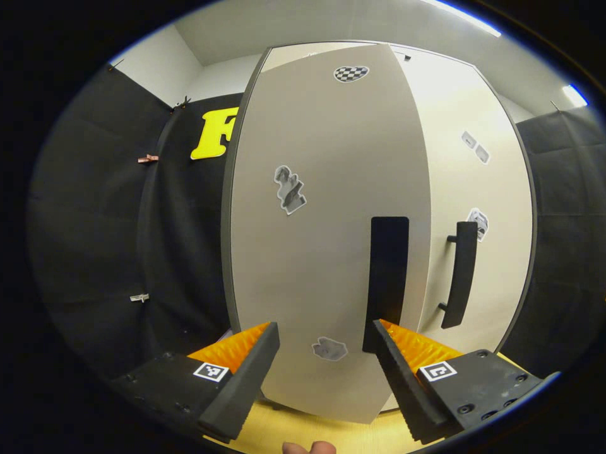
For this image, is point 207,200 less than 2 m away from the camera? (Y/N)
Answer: Y
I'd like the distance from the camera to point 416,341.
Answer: About 0.091 m
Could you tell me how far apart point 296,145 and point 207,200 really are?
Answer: About 0.695 m
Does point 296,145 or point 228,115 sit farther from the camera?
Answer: Point 228,115
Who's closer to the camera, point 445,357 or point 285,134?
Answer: Point 445,357
